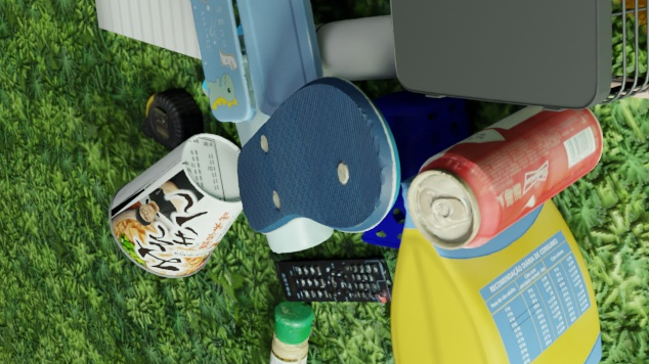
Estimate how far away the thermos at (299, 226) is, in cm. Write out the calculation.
Edge pixels: (235, 123), (307, 249)
True span across the line of sight ≈ 13.7 cm
Span in pixels = √((307 − 235)² + (249 − 123)²) = 145 px
Focal length ≈ 940 px
Depth = focal length × true span / span in pixels = 940 × 13.7 / 145 = 88.8 cm
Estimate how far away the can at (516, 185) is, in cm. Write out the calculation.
Edge pixels: (417, 228), (591, 111)
True span across the line of sight ≈ 14.7 cm
Span in pixels = √((591 − 417)² + (228 − 111)²) = 210 px
Depth = focal length × true span / span in pixels = 940 × 14.7 / 210 = 65.8 cm
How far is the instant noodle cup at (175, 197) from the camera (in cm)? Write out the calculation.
Edge pixels: (116, 242), (239, 150)
True span across the line of sight ≈ 16.1 cm
Span in pixels = √((239 − 116)² + (242 − 150)²) = 154 px
Depth = focal length × true span / span in pixels = 940 × 16.1 / 154 = 98.3 cm
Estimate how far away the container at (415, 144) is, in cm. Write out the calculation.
Edge pixels: (409, 91), (395, 249)
True span across the line of sight ≈ 13.2 cm
Span in pixels = √((409 − 395)² + (249 − 91)²) = 159 px
Depth = focal length × true span / span in pixels = 940 × 13.2 / 159 = 78.0 cm
